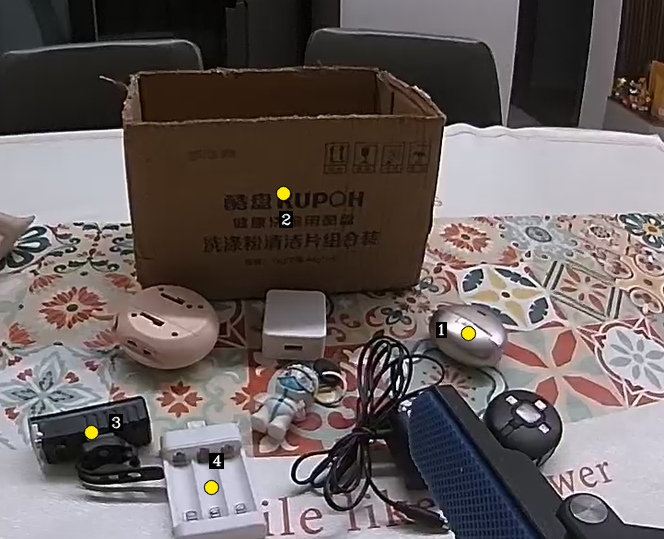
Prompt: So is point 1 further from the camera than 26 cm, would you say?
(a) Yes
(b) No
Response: (a) Yes

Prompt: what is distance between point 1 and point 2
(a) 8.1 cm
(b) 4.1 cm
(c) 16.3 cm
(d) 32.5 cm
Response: (c) 16.3 cm

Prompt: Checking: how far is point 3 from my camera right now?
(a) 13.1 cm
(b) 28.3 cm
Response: (b) 28.3 cm

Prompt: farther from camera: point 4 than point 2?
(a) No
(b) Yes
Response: (a) No

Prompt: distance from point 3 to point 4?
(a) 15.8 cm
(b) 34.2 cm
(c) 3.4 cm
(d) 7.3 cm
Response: (d) 7.3 cm

